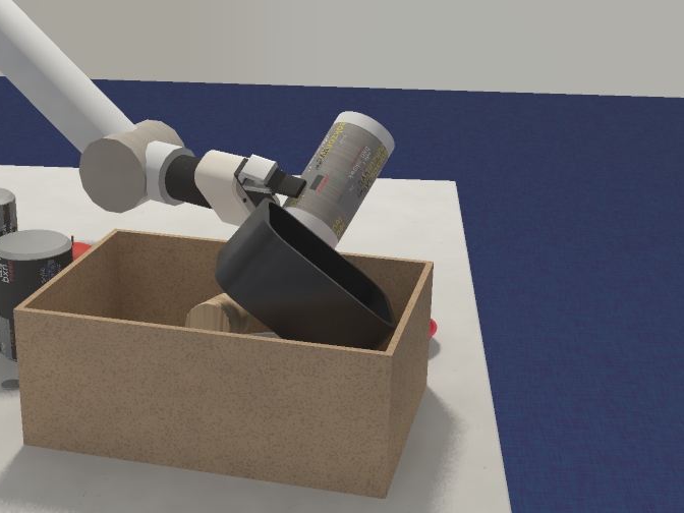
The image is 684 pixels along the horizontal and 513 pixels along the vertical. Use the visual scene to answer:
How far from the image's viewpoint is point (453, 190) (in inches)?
64.66

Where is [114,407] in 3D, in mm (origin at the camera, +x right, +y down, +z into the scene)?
(-179, 119, 928)

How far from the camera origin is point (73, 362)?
922mm

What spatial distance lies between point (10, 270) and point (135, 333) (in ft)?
0.727

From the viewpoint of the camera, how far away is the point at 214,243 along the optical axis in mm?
1077

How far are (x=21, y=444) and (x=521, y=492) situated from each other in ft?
4.938

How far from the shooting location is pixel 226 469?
0.924 metres

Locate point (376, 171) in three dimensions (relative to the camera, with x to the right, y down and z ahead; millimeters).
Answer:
(36, -89, 1237)

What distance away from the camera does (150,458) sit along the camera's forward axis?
36.87 inches

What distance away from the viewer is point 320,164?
3.987 ft

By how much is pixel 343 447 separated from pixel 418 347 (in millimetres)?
142

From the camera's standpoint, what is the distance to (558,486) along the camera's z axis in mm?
2328

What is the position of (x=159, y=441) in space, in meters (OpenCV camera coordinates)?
(-0.144, 0.145, 0.929)

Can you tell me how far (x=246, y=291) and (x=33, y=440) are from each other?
21.8 cm

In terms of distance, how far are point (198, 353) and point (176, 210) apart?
662 mm

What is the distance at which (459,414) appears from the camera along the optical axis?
103.1 cm

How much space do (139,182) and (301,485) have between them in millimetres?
515

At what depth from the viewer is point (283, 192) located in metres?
1.202
